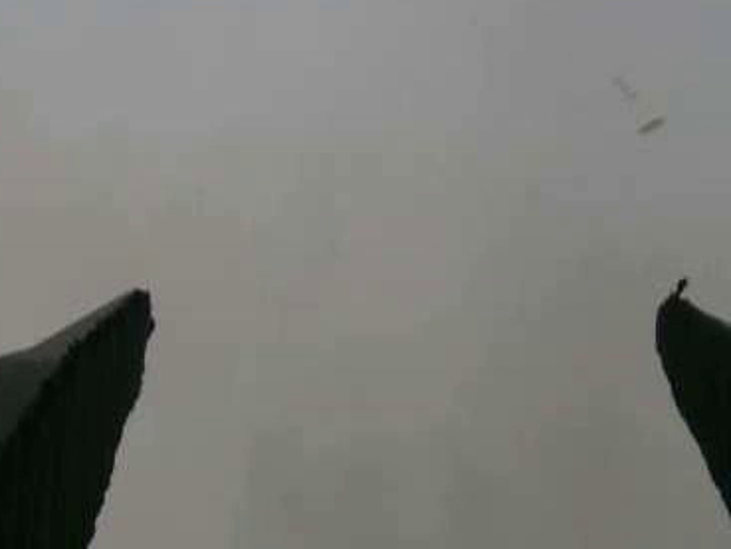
So is the surface at x=442, y=333 further from the camera than 20 centimetres, would you say?
yes
I want to know how far the surface at x=482, y=147 is from the surface at x=397, y=314. [cm] Round it. Spell it out.
eight centimetres
Roughly how far is the surface at x=417, y=250 from the surface at x=510, y=211 in the actual scene in cm? Round it. Spell it out.
five centimetres
